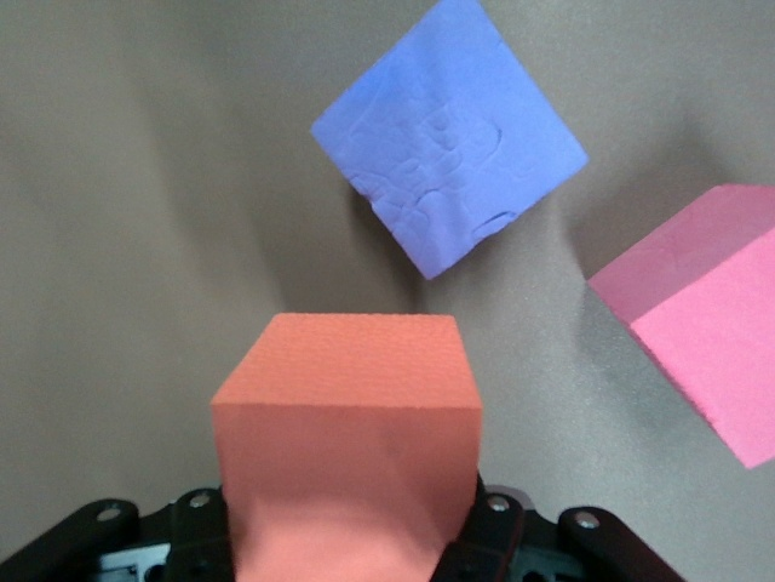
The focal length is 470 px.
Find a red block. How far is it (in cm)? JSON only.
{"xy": [351, 449], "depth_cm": 10.1}
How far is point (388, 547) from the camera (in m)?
0.108
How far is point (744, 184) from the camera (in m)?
0.160
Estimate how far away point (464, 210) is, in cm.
14.3
